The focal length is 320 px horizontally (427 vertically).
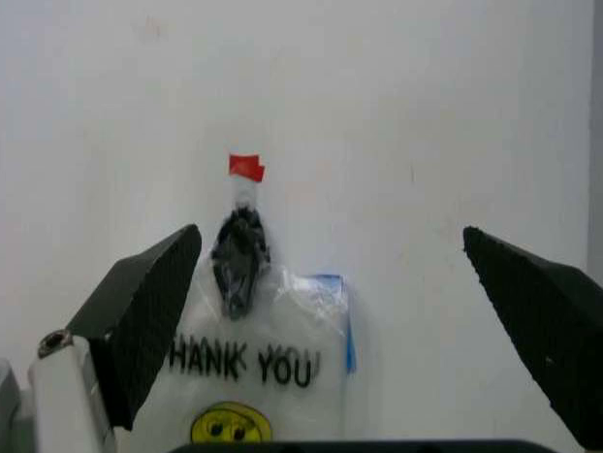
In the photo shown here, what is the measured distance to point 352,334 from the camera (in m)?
0.47

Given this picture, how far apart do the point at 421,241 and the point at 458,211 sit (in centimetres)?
6.1

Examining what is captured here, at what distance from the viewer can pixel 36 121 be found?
0.56 m

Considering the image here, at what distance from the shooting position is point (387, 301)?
46.9 centimetres

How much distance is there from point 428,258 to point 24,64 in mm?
748

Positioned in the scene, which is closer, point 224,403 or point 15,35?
point 224,403

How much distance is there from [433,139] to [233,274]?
331 mm

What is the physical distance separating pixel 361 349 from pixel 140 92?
486 mm

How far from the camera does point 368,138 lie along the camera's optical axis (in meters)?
0.48

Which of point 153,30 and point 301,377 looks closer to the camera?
point 301,377

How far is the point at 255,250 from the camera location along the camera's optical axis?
46.4 centimetres

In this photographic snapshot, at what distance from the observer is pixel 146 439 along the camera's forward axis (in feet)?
1.49

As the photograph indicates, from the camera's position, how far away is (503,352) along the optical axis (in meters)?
0.45

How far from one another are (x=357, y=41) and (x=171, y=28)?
12.43 inches

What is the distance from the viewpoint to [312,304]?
449 millimetres

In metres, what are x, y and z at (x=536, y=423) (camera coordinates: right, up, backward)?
(0.329, -0.206, -0.437)

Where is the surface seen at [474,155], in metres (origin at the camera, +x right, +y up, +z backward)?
(0.253, 0.078, -0.462)

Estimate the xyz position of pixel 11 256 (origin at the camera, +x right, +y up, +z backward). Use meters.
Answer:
(-0.523, -0.040, -0.554)

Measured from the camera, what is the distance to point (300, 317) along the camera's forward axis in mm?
453

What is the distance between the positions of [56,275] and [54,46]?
31.1cm
